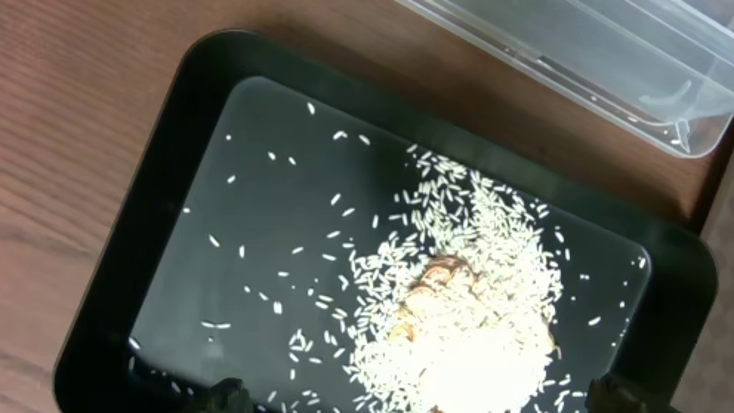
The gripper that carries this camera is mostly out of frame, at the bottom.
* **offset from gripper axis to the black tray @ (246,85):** Left by 8.4 centimetres, up by 3.3 centimetres.
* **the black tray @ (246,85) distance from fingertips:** 19.8 centimetres.
